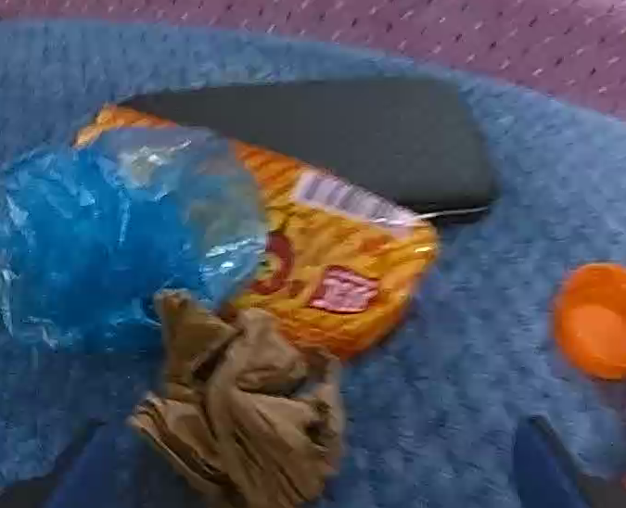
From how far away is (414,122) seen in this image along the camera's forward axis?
0.226 metres

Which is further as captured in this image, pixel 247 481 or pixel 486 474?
pixel 486 474

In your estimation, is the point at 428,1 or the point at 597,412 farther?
the point at 428,1

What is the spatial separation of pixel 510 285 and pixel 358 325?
0.205ft

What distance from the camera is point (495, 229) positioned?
0.210 meters

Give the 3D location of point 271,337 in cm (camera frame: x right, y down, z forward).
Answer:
(-0.9, 1.9, 12.6)

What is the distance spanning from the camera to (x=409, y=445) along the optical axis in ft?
0.484

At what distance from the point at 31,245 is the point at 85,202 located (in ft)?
0.071

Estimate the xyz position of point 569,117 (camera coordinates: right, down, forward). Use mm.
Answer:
(127, -68, 258)

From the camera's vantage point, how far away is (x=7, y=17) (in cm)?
93.6

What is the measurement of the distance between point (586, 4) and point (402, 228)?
689 millimetres

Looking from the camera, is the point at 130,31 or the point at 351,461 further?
the point at 130,31

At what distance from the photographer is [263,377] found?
0.120 m

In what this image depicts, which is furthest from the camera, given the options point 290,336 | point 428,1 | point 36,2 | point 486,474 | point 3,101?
point 36,2

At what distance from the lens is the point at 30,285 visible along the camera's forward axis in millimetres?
144

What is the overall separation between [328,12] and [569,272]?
69.7 cm

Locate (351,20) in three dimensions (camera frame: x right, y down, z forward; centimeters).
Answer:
(5.7, -34.0, 78.5)

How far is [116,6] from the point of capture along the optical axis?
86.9cm

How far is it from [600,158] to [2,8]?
1.102 m

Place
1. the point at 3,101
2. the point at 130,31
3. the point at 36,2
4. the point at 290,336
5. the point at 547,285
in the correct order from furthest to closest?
1. the point at 36,2
2. the point at 130,31
3. the point at 3,101
4. the point at 547,285
5. the point at 290,336

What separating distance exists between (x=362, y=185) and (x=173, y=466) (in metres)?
0.118

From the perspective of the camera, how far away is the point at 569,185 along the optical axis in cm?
22.3

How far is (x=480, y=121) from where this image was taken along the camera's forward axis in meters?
0.246
